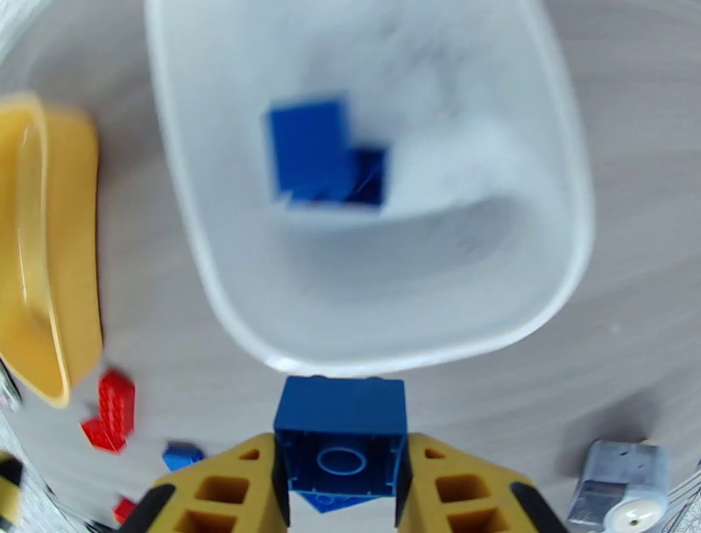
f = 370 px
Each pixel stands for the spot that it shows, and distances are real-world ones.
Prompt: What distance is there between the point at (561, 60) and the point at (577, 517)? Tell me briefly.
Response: Looks like 31.2cm.

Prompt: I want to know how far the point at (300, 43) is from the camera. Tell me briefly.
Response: Somewhere near 17.3cm.

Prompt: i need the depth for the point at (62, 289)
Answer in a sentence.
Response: It's roughly 19.4cm from the lens.

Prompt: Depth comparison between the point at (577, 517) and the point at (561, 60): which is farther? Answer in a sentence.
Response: The more distant is the point at (577, 517).

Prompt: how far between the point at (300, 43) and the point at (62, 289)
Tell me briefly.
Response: Estimated: 22.0cm.

